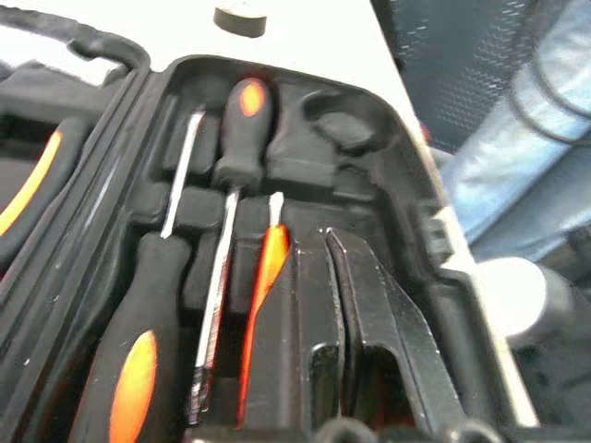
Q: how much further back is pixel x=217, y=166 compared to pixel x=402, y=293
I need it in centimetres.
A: approx. 9.1 cm
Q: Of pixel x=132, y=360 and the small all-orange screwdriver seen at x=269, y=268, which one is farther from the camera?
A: the small all-orange screwdriver seen at x=269, y=268
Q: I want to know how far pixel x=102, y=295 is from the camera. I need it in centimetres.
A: approx. 10.9 cm
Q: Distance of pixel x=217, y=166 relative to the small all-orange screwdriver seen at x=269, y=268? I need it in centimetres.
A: approx. 5.6 cm
